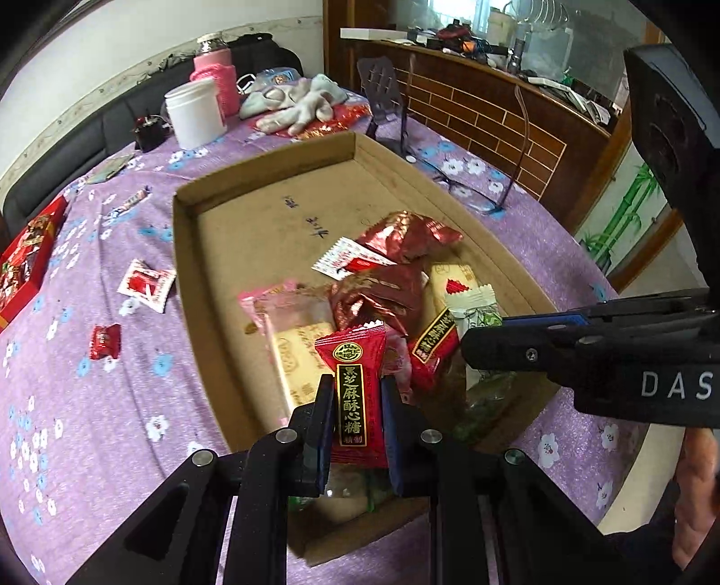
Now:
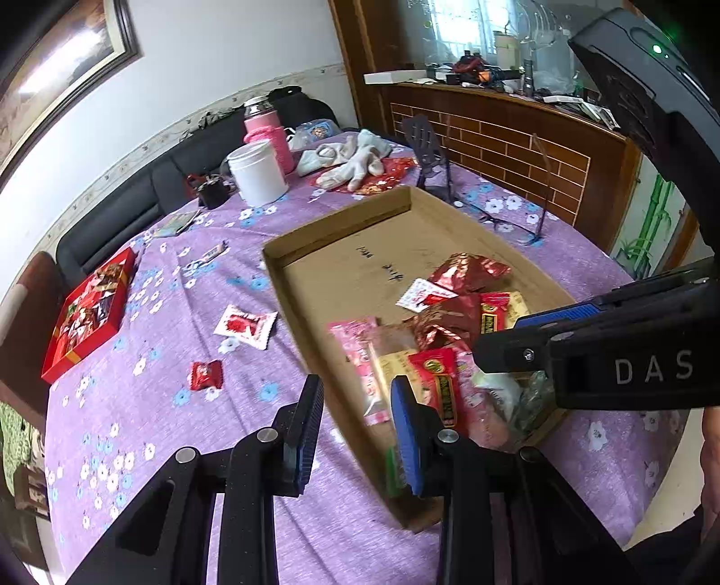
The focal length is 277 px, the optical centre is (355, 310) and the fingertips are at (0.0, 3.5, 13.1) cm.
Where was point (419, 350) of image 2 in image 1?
[336, 326]
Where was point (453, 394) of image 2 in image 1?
[374, 386]
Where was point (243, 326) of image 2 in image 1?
[143, 285]
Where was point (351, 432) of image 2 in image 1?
[240, 419]
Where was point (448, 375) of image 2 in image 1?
[370, 361]
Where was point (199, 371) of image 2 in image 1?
[98, 337]
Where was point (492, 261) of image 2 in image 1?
[440, 224]
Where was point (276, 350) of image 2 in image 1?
[172, 315]
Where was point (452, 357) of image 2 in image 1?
[380, 339]
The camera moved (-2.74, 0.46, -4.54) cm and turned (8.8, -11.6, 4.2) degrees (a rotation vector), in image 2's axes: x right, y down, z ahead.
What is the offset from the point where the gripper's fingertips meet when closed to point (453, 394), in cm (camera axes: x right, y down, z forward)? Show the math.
In image 1: (374, 386)
Lens distortion: too large to triangulate
Estimated depth ≈ 16.4 cm
Right of the camera ≈ 6.3 cm
Down from the camera ≈ 5.4 cm
From the fingertips = (right, down, depth) − fingertips = (6.3, 5.4, 16.4) − (0.0, 3.5, 13.1) = (6.3, 1.9, 3.3) cm
Between the fingers? no
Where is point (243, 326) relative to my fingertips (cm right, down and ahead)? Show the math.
In image 1: (143, 285)
Lens distortion: too large to triangulate
Estimated depth ≈ 26.3 cm
Right of the camera ≈ -11.4 cm
Down from the camera ≈ 1.7 cm
From the fingertips = (right, down, depth) − fingertips = (-11.4, 1.7, 26.3) − (0.0, 3.5, 13.1) = (-11.4, -1.8, 13.2) cm
Between the fingers? no
